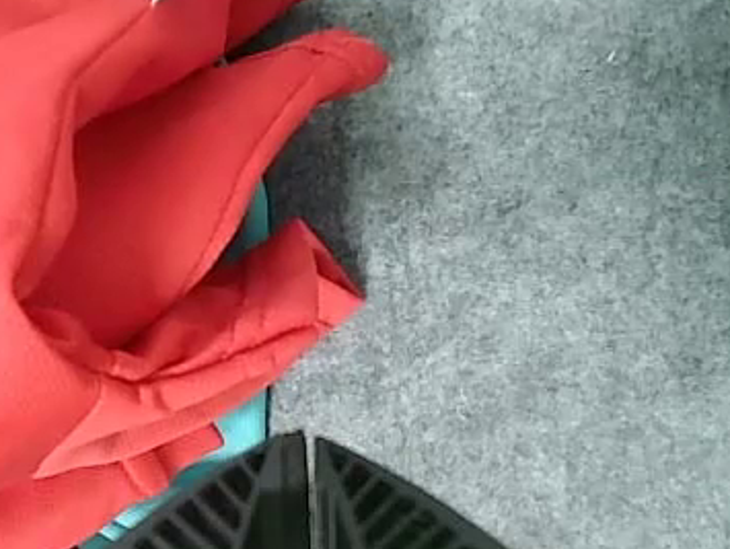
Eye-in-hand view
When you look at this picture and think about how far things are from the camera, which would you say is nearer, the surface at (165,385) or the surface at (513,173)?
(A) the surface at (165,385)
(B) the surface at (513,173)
A
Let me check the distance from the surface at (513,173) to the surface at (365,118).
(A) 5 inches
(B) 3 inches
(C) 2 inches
C
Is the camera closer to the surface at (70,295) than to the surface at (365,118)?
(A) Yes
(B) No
A
